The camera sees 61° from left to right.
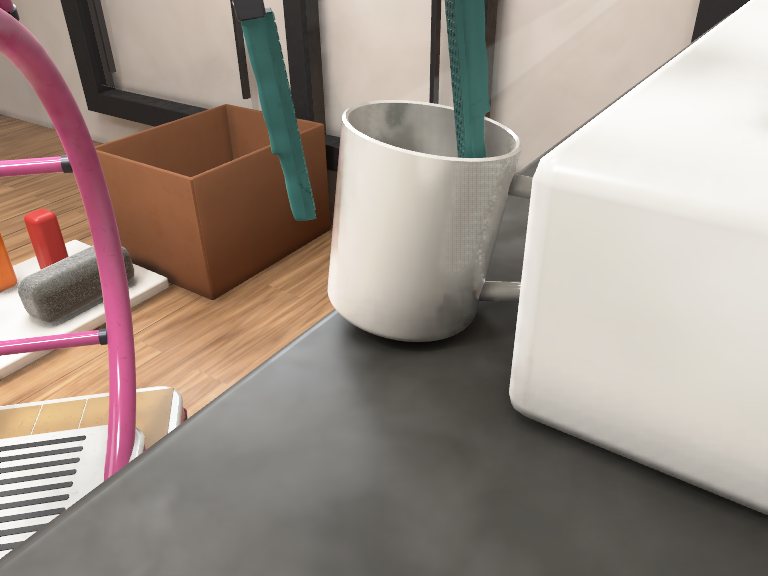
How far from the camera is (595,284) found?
0.806 ft

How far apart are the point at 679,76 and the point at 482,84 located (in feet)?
0.340

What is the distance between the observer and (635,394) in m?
0.257

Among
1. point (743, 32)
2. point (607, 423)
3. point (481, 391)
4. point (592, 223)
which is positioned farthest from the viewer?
point (743, 32)

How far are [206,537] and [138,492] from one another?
41 mm

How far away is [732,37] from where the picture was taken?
0.412 m

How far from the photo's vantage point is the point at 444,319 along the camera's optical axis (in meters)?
0.342

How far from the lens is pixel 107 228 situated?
121.1 centimetres

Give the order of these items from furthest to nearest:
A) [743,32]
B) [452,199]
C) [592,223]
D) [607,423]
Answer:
[743,32] > [452,199] > [607,423] > [592,223]

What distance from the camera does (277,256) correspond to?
230.3cm

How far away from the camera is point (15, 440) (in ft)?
3.922

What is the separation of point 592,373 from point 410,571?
106 millimetres

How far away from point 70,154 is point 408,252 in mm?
993

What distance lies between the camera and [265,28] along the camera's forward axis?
0.929 feet

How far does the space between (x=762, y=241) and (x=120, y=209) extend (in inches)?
87.40

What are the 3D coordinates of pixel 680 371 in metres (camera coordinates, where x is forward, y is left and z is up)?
(0.241, -0.110, -0.031)

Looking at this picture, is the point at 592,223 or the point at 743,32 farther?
the point at 743,32

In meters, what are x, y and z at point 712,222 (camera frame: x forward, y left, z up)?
(0.211, -0.107, 0.021)

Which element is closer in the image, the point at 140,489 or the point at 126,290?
the point at 140,489

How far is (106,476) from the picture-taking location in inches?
43.82

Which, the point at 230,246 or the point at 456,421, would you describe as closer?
the point at 456,421

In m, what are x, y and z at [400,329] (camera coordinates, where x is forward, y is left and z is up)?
(0.340, -0.009, -0.022)

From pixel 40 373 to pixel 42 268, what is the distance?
48.4 cm
